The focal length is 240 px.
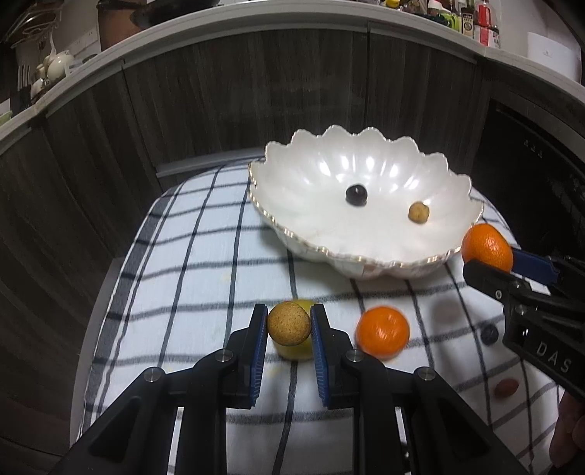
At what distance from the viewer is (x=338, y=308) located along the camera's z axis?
211 mm

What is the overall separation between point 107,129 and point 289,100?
505 millimetres

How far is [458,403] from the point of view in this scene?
0.045 metres

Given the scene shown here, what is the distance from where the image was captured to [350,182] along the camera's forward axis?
352mm

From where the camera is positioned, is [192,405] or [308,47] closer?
[192,405]

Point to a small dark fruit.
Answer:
(489,335)

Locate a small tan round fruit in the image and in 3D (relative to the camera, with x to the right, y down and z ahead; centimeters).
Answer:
[288, 323], at (-0.2, 3.9, 10.3)

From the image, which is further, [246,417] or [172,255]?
[172,255]

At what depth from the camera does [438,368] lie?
15.6 cm

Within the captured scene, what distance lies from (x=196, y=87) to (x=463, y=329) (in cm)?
65.5

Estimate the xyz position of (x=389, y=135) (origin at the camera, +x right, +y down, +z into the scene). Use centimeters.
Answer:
(26.7, -28.5, 58.0)

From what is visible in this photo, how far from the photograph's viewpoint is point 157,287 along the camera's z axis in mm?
229

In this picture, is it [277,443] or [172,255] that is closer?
[277,443]

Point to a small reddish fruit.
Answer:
(505, 387)

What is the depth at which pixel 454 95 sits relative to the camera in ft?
1.542

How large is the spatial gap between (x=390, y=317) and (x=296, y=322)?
10.0cm

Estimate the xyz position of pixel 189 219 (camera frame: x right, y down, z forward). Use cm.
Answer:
(-14.4, -2.7, 31.0)

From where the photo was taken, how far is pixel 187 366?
0.170 metres

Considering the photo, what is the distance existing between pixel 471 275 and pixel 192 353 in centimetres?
23.0

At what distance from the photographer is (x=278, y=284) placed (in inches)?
9.14
